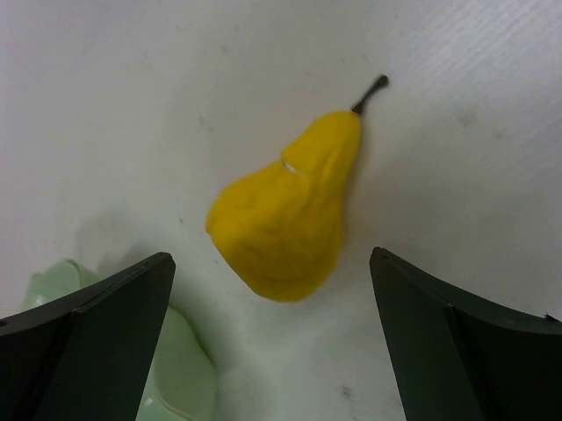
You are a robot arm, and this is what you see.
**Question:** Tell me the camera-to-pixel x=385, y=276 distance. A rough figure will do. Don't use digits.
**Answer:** Thirteen centimetres

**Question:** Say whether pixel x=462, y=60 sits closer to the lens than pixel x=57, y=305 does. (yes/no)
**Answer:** No

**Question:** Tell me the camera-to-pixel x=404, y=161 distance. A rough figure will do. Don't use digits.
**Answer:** Fifteen centimetres

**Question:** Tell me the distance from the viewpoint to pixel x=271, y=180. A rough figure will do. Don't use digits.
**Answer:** Sixteen centimetres

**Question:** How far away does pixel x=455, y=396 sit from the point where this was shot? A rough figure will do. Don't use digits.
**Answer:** Eight centimetres

